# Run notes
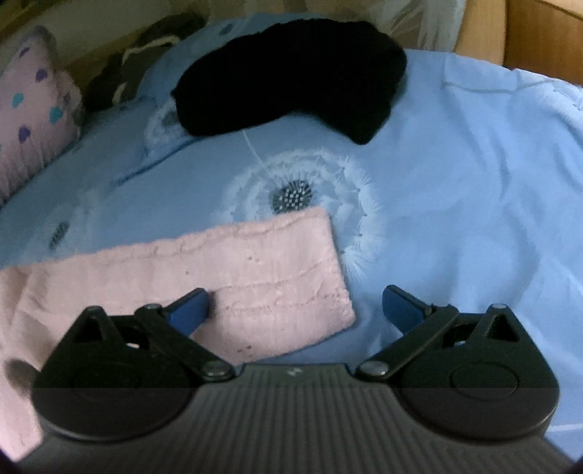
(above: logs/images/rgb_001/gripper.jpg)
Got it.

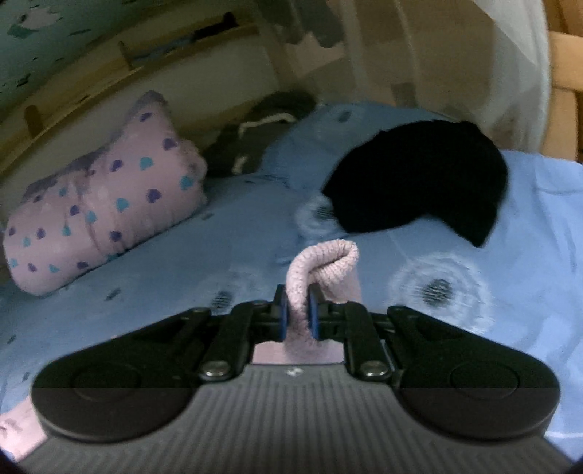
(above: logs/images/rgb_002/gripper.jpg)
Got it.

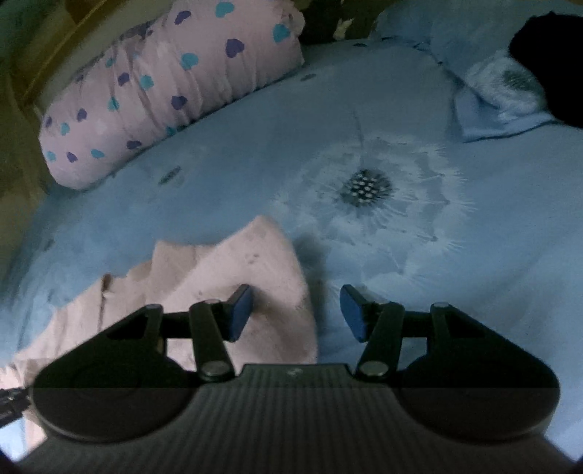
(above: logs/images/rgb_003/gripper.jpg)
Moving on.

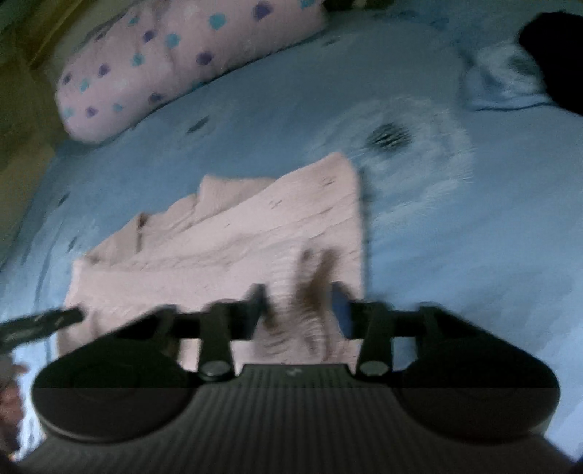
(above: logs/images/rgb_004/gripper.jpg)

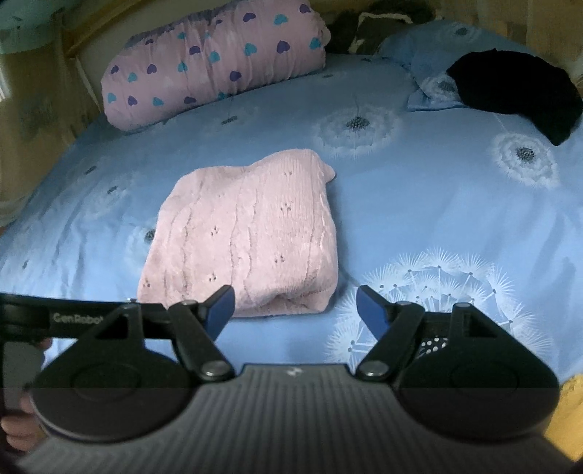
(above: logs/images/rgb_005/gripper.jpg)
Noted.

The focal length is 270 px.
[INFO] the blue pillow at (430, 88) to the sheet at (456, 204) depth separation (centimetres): 20
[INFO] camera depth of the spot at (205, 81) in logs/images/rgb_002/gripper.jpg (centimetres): 115
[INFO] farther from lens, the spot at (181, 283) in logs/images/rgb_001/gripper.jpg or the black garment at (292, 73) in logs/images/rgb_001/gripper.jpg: black garment at (292, 73) in logs/images/rgb_001/gripper.jpg
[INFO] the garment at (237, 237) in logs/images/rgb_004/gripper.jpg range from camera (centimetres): 23
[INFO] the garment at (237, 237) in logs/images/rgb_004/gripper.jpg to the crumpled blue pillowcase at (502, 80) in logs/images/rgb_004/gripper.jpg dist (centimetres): 36
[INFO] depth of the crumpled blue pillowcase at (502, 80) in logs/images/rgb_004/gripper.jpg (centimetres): 23
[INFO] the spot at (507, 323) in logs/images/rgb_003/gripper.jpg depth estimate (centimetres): 11
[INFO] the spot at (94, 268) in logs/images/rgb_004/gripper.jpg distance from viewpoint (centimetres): 28
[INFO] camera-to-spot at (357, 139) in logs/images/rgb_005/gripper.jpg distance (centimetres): 43
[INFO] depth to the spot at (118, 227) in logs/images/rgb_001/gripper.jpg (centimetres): 23
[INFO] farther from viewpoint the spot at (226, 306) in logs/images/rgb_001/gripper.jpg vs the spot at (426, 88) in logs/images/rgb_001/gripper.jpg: spot at (426, 88) in logs/images/rgb_001/gripper.jpg
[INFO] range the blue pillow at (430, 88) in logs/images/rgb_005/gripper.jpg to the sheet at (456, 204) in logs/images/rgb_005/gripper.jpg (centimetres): 35
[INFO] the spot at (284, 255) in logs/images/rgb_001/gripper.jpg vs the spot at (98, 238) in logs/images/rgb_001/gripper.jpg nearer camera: spot at (284, 255) in logs/images/rgb_001/gripper.jpg
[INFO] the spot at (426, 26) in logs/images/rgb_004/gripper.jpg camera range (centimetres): 43
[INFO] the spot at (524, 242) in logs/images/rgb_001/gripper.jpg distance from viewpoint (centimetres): 14
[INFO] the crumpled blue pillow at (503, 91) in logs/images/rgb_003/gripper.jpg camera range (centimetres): 20
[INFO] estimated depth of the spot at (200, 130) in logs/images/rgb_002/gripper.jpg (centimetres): 123
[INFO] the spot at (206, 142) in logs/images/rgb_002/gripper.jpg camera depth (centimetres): 124
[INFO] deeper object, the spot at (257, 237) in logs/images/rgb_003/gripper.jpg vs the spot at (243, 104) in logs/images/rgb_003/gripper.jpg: spot at (243, 104) in logs/images/rgb_003/gripper.jpg
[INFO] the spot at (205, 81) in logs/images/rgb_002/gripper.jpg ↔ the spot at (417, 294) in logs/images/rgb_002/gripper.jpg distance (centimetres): 130
